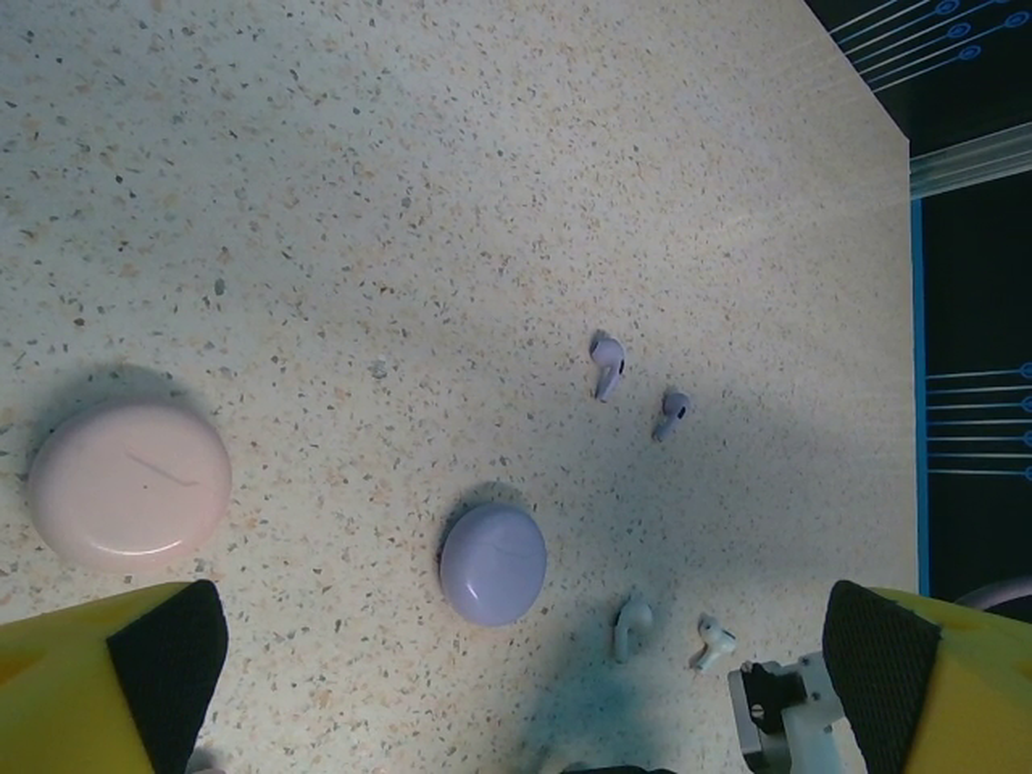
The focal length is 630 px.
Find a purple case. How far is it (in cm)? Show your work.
Pixel: (494, 560)
Endpoints: (492, 502), (492, 626)
Apparent span = 626 - 502 = 124 px
Actual span ≈ 4.9 cm
Distance = focal length * actual span / apparent span = 630 * 4.9 / 124 = 24.9 cm
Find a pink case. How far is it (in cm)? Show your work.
Pixel: (129, 479)
Endpoints: (129, 400), (129, 571)
Apparent span = 571 - 400 = 171 px
Actual span ≈ 4.7 cm
Distance = focal length * actual span / apparent span = 630 * 4.7 / 171 = 17.3 cm
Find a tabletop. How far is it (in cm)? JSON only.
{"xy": [403, 194], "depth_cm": 25.7}
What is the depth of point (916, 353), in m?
0.721
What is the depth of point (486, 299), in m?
0.283
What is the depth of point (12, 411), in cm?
16.8
